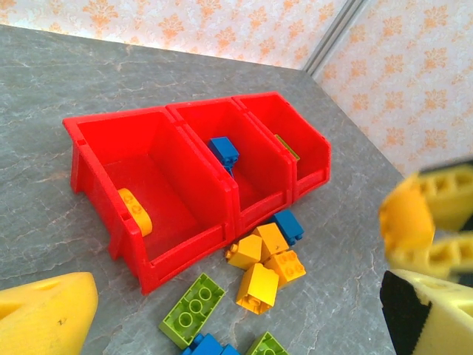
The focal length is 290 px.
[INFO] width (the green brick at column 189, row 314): 3 centimeters.
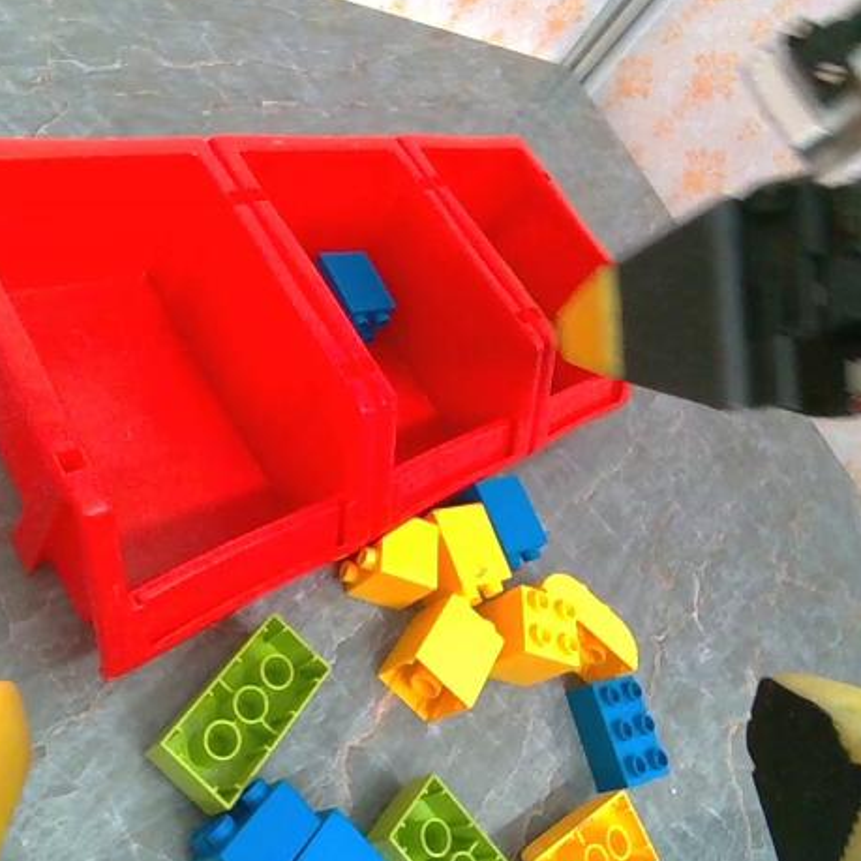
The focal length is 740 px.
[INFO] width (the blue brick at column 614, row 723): 4 centimeters.
